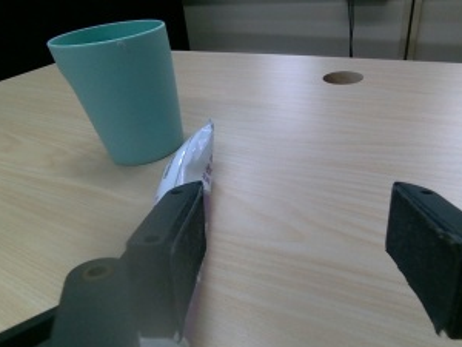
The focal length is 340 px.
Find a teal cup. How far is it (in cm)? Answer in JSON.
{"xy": [113, 57], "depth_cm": 22.5}
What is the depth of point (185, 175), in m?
0.212
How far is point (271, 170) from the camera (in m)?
0.257
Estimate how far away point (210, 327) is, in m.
0.155
